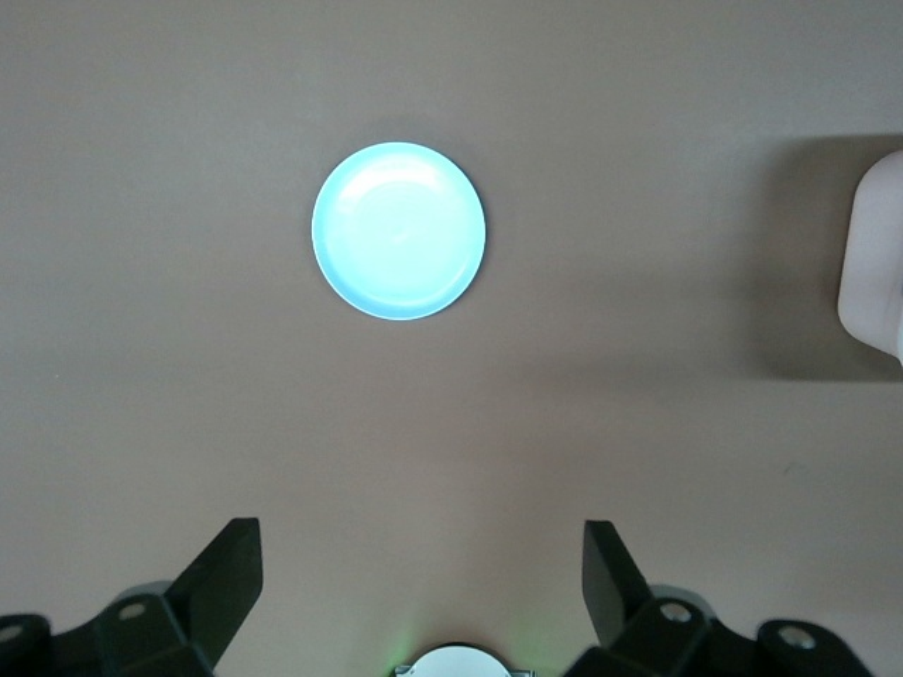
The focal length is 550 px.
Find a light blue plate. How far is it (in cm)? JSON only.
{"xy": [401, 230], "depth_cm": 58.9}
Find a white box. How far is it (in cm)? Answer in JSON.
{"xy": [874, 254], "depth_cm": 50.6}
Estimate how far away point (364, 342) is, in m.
0.628
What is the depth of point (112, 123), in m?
0.589
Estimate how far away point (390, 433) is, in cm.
65.3
